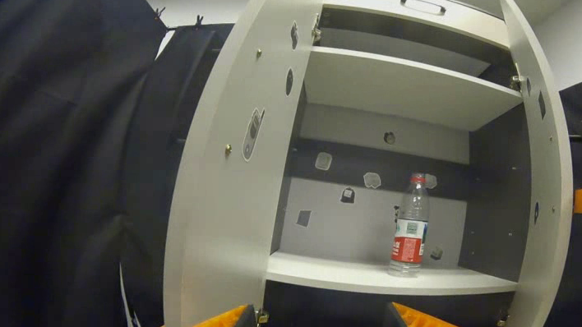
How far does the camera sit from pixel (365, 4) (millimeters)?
485
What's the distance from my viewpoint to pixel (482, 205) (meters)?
0.530
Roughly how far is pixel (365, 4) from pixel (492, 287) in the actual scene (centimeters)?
72.6
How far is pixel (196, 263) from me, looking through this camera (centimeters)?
15.2
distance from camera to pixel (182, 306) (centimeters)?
13.0
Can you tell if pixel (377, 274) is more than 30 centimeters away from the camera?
Yes
